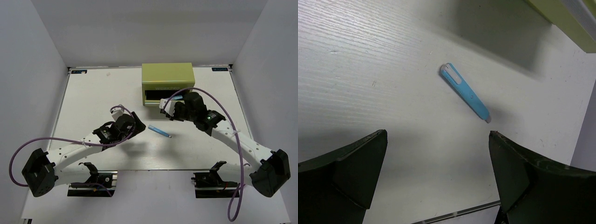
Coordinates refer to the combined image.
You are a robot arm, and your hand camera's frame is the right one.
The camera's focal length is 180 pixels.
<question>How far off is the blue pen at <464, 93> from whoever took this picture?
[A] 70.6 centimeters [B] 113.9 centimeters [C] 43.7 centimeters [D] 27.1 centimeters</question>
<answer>D</answer>
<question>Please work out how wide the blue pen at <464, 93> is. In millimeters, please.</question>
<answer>19 millimeters</answer>
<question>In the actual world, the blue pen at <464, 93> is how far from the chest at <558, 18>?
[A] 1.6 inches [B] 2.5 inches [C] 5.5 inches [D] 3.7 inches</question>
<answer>C</answer>
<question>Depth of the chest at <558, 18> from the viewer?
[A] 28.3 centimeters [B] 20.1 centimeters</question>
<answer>B</answer>
